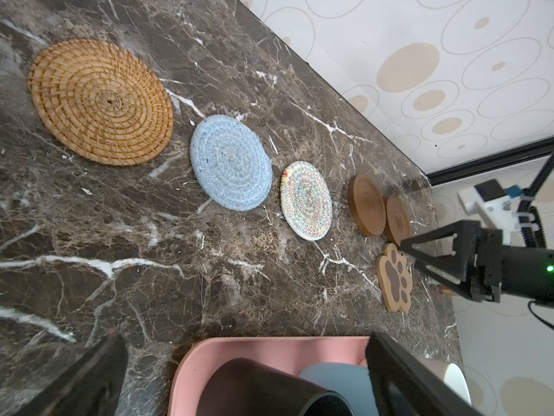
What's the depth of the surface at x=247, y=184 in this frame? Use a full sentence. From where the picture was taken, the surface at x=247, y=184 is about 27.8 centimeters away.
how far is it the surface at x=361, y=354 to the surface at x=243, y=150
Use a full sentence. The straight-line distance between the surface at x=361, y=354 and the surface at x=243, y=150 is 30.7 centimeters.
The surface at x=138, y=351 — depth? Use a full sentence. The camera sees the surface at x=138, y=351 at a depth of 17.2 centimeters.
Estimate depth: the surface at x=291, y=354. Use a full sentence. The z-distance from the camera to the surface at x=291, y=354 is 27.0 centimeters.
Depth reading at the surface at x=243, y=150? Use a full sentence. The surface at x=243, y=150 appears at a camera distance of 28.4 centimeters.
